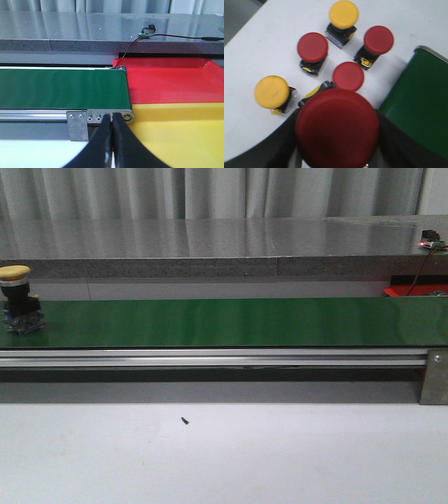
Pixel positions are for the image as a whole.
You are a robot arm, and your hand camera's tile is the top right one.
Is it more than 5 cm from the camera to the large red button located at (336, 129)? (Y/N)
Y
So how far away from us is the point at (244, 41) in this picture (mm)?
310 mm
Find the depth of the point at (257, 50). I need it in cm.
30.9 cm
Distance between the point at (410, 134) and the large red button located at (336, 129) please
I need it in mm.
164 mm
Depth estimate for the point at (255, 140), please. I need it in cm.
28.4 cm
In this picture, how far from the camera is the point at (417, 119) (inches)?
9.2 in
